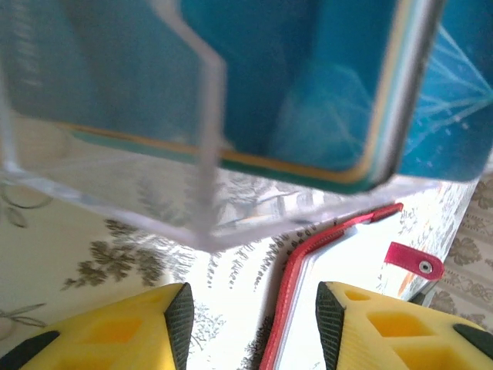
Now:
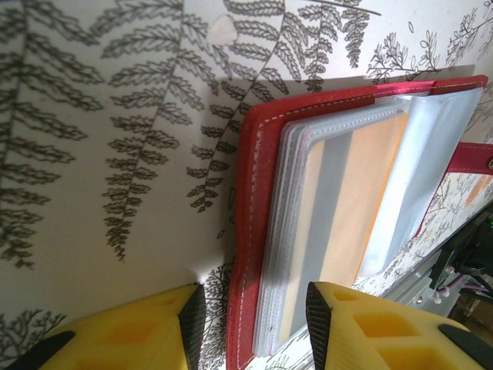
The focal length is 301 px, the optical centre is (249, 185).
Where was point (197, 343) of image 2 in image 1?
on the gripper
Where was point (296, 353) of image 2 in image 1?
out of view
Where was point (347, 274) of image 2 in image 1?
hidden
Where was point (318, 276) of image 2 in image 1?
hidden
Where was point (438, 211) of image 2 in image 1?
hidden
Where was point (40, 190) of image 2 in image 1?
[248, 254]
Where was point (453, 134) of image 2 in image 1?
[392, 242]
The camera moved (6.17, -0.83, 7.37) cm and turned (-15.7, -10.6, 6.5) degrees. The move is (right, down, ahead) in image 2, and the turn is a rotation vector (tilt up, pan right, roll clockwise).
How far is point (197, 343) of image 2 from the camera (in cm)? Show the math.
Match in image 1: it moves with the camera, so can't triangulate
Depth ≈ 8.8 cm
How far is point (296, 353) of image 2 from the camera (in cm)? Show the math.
Match in image 1: out of view, so can't triangulate
Depth ≈ 17.6 cm
